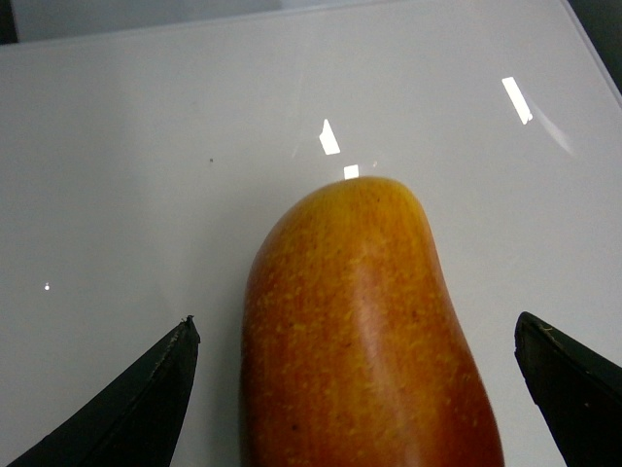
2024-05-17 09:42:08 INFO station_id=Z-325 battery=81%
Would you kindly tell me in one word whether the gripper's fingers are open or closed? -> Open
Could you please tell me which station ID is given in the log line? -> Station ID Z-325
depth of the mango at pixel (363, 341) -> 7.8 cm
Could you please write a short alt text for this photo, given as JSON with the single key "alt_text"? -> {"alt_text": "A rounded, mango-like fruit on a shiny pale surface, with dark gripper fingers at the sides."}
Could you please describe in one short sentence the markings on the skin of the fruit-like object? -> Its smooth skin is dotted with small, lighter speckles.
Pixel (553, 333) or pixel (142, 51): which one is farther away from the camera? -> Pixel (142, 51)
